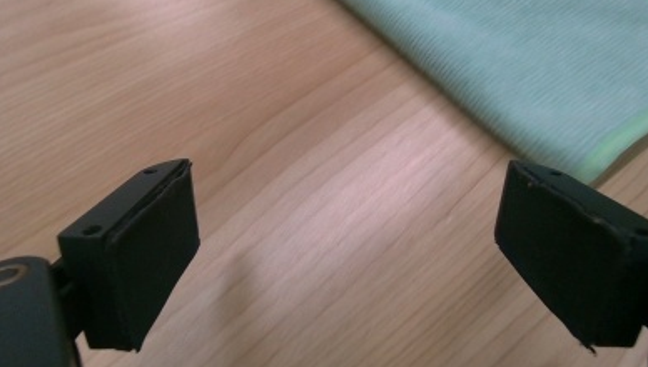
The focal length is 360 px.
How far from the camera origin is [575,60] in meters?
0.167

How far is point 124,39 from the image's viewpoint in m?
0.174

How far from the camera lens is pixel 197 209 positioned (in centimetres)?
13.4

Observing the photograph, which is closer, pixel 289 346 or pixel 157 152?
pixel 289 346

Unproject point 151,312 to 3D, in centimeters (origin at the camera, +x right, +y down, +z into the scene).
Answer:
(-3.5, 2.6, 7.4)

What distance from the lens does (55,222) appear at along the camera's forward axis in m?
0.132

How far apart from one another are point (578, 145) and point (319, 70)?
11.2cm

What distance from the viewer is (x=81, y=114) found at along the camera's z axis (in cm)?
15.4

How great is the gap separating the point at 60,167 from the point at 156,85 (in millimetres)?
51

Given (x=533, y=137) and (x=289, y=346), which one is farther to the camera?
(x=533, y=137)

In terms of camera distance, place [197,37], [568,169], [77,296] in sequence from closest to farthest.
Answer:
[77,296] < [568,169] < [197,37]

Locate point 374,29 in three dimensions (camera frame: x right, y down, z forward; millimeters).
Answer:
(25, -75, 177)

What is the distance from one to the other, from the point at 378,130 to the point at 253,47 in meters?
0.074

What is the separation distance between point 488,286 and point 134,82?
16.7 centimetres

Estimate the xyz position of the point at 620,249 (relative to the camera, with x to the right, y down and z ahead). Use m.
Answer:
(0.050, 0.011, 0.061)

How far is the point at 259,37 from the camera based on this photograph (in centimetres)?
17.4

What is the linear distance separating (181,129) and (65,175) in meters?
0.047

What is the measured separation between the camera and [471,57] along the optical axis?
166mm

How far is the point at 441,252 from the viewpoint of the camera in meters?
0.127

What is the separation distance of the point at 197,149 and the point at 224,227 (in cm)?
3.6

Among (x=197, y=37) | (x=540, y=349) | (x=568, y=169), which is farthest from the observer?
(x=197, y=37)

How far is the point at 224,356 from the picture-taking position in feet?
0.369
